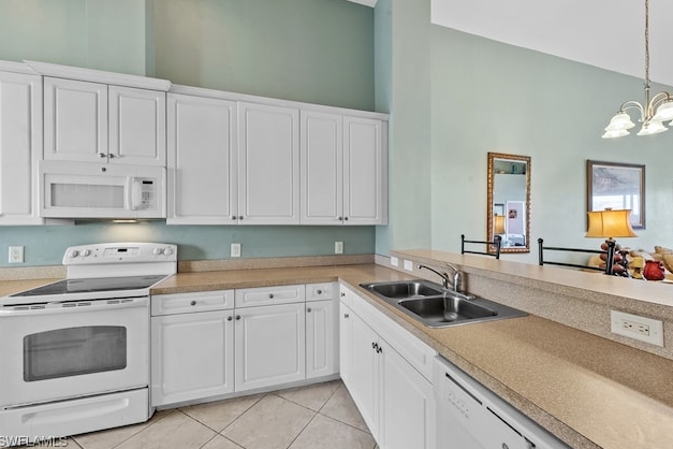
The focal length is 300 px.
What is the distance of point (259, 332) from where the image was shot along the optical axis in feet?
7.25

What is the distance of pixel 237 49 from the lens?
277 cm

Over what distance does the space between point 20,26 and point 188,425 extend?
3106mm

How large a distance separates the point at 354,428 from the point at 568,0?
14.1ft

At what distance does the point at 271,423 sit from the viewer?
197 cm

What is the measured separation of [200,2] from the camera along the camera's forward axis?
2643mm

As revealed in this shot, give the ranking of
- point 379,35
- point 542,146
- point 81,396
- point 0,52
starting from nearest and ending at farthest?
point 81,396
point 0,52
point 379,35
point 542,146

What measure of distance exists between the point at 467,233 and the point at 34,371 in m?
4.02

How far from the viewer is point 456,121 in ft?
12.4

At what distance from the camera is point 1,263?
7.19 feet

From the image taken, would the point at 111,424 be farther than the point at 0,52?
No

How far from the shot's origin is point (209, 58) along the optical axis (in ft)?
8.80

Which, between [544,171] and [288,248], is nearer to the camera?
[288,248]

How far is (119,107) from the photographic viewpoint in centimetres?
214

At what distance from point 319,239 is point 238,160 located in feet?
3.44

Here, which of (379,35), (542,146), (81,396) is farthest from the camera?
(542,146)

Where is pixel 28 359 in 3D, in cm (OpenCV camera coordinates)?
(-177, 77, 175)

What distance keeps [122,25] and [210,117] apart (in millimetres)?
965

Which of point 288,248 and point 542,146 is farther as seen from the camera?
point 542,146

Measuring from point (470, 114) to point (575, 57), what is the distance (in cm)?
192

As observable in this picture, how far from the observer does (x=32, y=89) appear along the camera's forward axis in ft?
6.52

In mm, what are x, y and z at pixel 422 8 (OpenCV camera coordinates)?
(793, -1995, 2809)

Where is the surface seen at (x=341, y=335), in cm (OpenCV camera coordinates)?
(4, 84, 230)
